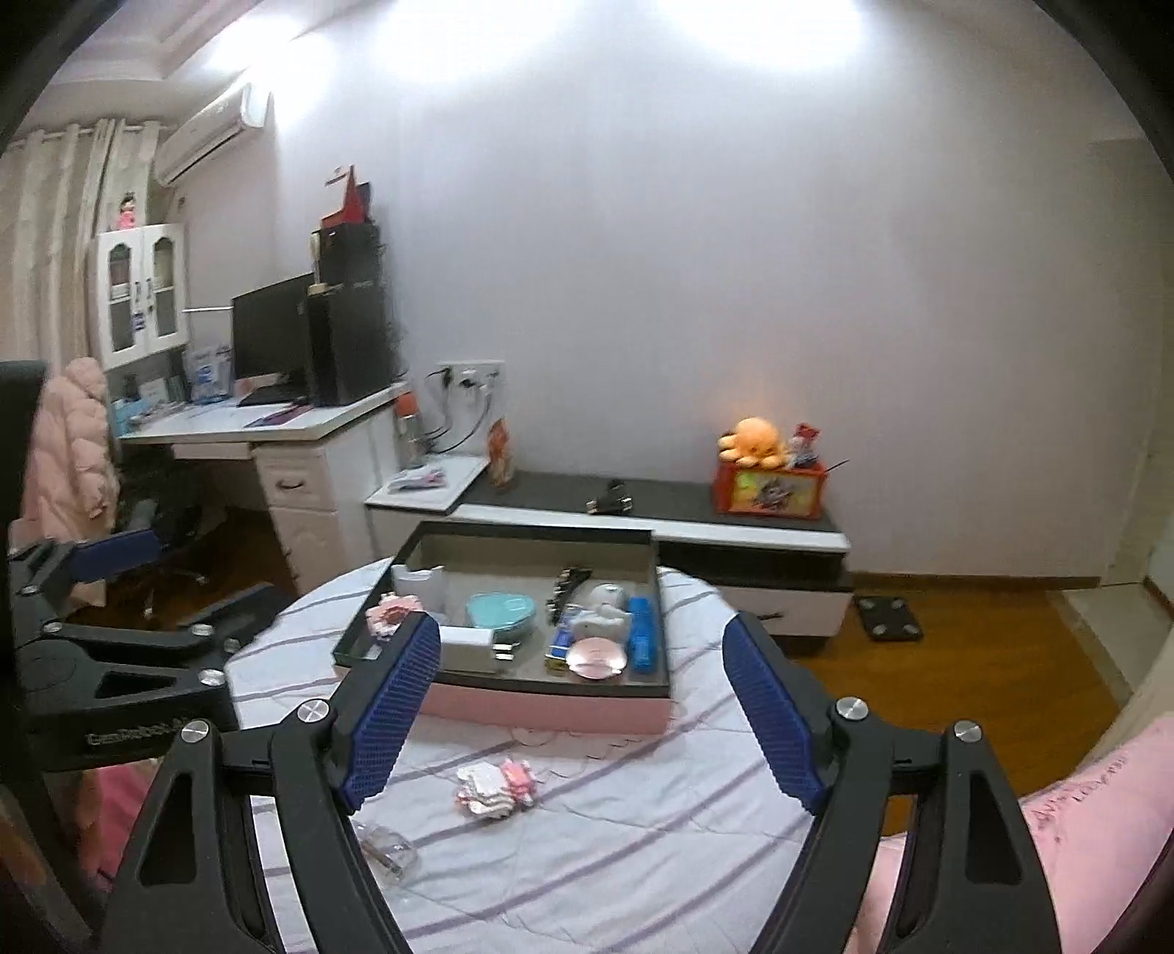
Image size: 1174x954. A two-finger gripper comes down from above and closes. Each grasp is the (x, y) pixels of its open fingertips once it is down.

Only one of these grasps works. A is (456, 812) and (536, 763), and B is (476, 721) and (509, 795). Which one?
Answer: A

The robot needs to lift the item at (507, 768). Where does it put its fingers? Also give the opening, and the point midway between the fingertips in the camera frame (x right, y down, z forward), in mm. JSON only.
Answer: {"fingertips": [[481, 756], [515, 823]], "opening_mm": 64, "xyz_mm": [-59, 206, 276]}

